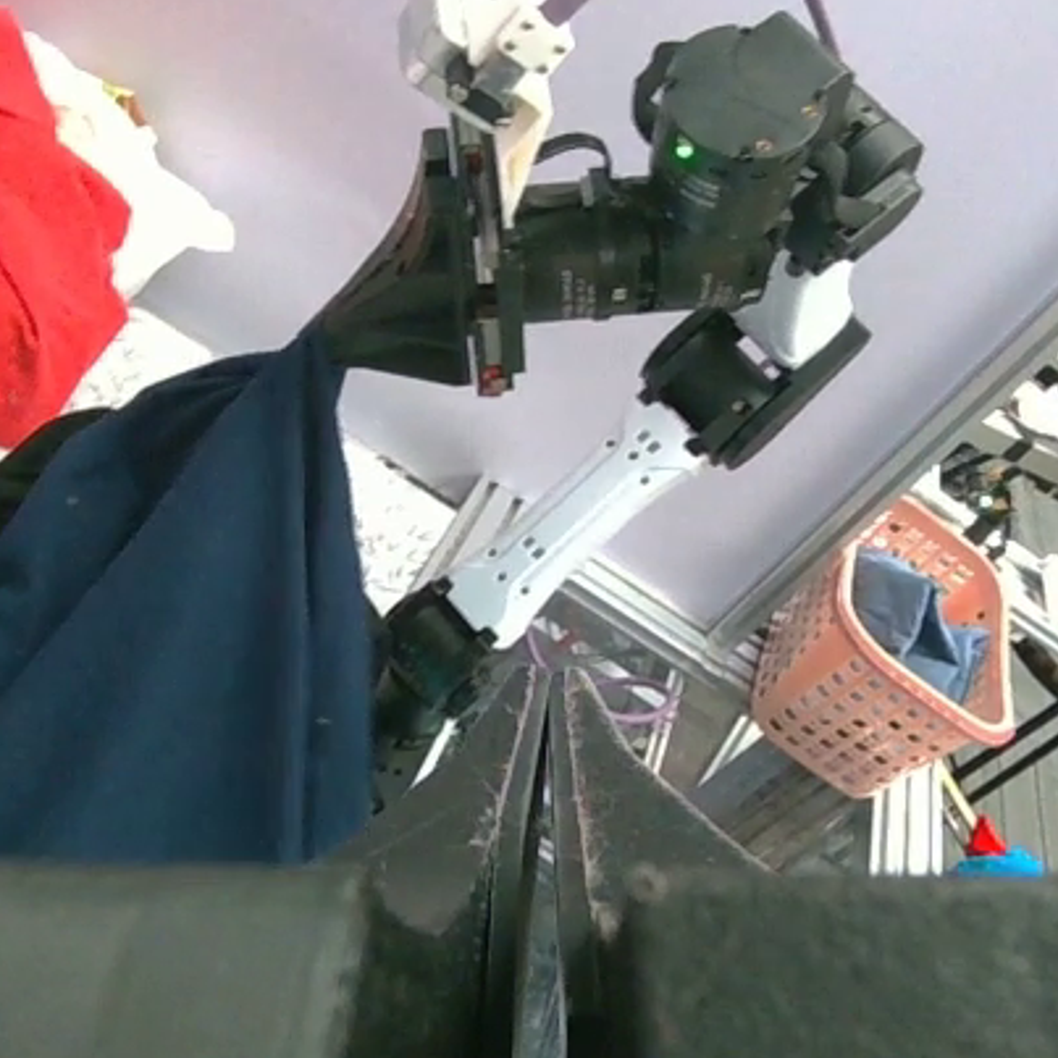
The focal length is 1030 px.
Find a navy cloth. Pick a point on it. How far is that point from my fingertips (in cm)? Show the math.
Where the fingertips would meet: pixel (533, 677), depth ≈ 14.9 cm
Navy cloth: pixel (896, 599), depth ≈ 93.7 cm
Forward = object depth - fingertip depth = 93.7 - 14.9 = 78.8 cm
Right of the fingertips ≈ 31.3 cm
Down from the fingertips ≈ 2.8 cm
Straight-line distance = sqrt(forward^2 + right^2 + down^2) = sqrt(78.8^2 + 31.3^2 + 2.8^2) = 84.8 cm
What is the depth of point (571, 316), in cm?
41.4
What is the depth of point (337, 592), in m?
0.46
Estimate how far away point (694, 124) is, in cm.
34.3
